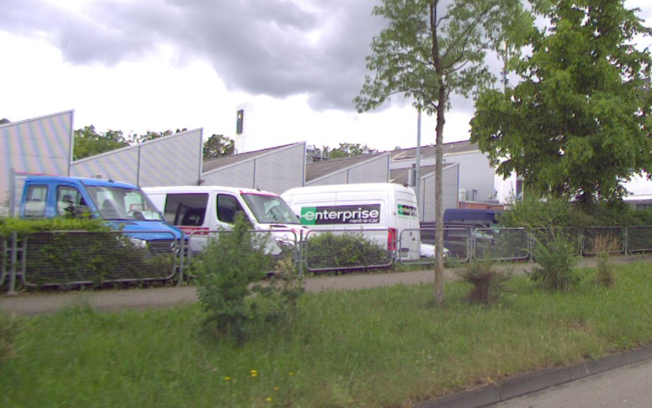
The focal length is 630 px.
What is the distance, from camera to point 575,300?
329 inches

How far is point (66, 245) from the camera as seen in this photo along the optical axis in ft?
32.7

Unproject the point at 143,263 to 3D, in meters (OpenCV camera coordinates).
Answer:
(-2.99, 0.94, 10.69)

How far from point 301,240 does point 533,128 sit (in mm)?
11476

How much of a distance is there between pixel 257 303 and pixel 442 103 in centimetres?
323

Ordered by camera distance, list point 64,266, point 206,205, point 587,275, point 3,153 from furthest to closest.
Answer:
1. point 3,153
2. point 206,205
3. point 587,275
4. point 64,266

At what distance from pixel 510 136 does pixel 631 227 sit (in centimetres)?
485

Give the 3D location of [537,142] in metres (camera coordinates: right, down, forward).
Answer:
(7.02, -1.95, 20.58)

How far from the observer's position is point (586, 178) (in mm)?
18972

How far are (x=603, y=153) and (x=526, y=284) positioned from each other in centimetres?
1050

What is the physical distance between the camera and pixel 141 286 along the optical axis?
10.9m

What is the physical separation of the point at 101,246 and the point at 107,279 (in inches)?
25.8

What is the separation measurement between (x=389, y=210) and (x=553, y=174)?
6047 mm

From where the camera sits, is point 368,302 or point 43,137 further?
point 43,137

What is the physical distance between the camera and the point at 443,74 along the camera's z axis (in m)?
8.49

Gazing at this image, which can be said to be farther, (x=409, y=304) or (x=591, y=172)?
(x=591, y=172)

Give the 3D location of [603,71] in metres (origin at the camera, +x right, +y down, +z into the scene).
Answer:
(8.96, -4.09, 19.84)

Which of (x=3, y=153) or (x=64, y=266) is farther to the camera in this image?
(x=3, y=153)

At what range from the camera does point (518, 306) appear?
7.69 metres

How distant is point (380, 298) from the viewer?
8014mm

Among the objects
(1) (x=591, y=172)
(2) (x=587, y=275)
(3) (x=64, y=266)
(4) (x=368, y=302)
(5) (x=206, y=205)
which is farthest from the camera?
(1) (x=591, y=172)

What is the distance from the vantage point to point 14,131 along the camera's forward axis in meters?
41.5

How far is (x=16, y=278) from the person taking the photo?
9.69m
